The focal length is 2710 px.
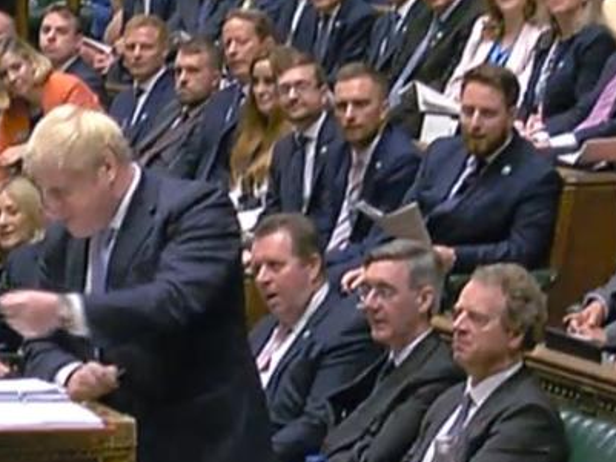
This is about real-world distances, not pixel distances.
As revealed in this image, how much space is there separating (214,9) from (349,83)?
2759 millimetres

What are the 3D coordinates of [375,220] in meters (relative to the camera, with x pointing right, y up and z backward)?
(0.19, 0.03, -7.47)

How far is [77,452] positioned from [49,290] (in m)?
0.77

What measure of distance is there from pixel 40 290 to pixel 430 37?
4.79 meters

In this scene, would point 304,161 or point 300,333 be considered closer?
point 300,333

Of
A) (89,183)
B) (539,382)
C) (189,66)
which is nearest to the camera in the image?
(89,183)

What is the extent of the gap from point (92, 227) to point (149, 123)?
180 inches

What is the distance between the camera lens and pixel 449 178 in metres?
7.53

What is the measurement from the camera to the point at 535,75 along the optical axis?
27.7 ft

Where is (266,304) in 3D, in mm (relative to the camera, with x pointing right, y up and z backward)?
(-104, -185, -6839)

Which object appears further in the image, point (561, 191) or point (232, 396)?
point (561, 191)

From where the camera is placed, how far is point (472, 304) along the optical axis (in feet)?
17.4

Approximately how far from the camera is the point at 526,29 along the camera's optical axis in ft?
28.2

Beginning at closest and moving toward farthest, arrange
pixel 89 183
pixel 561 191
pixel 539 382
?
pixel 89 183
pixel 539 382
pixel 561 191

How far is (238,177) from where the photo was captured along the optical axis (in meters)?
8.39

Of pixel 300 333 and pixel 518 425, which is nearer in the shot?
pixel 518 425

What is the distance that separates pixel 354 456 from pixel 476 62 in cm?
335

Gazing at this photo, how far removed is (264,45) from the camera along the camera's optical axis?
885cm

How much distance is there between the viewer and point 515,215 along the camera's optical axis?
7.35m

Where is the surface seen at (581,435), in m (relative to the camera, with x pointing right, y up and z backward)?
(0.52, -0.39, -5.19)

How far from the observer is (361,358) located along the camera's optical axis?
20.0ft

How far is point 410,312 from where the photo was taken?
18.8 feet

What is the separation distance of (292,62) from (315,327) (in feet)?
6.73
